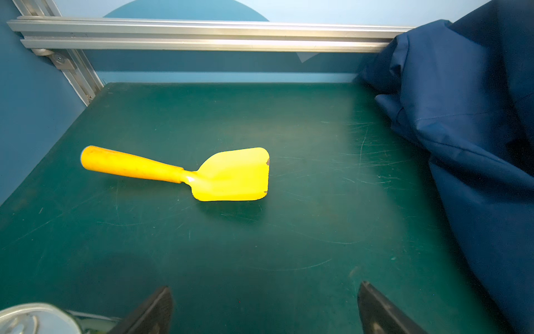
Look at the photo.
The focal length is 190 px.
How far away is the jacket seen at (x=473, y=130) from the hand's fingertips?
11.2in.
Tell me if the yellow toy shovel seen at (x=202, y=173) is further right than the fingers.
no
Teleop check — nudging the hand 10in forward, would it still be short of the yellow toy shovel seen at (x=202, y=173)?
no
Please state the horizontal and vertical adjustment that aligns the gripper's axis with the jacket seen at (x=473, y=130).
9.4in right, 1.7in up.
